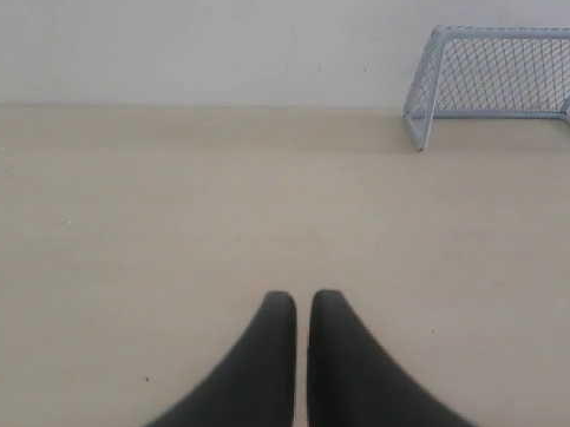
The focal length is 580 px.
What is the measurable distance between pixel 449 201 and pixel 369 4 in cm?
23.0

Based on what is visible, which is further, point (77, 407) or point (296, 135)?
point (296, 135)

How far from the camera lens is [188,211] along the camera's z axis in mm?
500

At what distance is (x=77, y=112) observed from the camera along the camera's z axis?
26.52 inches

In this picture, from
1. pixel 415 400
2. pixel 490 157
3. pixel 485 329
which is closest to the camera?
pixel 415 400

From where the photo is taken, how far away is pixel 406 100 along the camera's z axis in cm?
65.1

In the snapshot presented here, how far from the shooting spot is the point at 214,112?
68.1cm

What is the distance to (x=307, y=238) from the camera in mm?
467

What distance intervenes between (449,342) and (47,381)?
0.799 feet

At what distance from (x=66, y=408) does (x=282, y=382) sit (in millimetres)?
289

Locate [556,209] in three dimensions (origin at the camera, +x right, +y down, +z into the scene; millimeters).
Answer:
(240, -4, 510)

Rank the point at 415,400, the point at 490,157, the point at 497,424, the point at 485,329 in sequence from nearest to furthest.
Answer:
1. the point at 415,400
2. the point at 497,424
3. the point at 485,329
4. the point at 490,157

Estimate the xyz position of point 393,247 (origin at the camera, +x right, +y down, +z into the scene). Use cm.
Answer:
(8.6, 2.7, 45.9)

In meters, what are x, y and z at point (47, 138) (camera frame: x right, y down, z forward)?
(-0.246, -0.078, 0.616)

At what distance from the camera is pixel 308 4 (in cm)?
60.1

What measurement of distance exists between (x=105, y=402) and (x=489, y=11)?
0.526 meters

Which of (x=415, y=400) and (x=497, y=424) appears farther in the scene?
(x=497, y=424)

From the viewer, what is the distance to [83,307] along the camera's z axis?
0.399 metres

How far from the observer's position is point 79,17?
0.609 m

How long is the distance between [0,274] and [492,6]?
525 millimetres

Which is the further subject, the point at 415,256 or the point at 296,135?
the point at 296,135

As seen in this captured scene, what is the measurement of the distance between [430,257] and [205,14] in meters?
0.349

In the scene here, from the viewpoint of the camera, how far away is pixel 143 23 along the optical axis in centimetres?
61.3
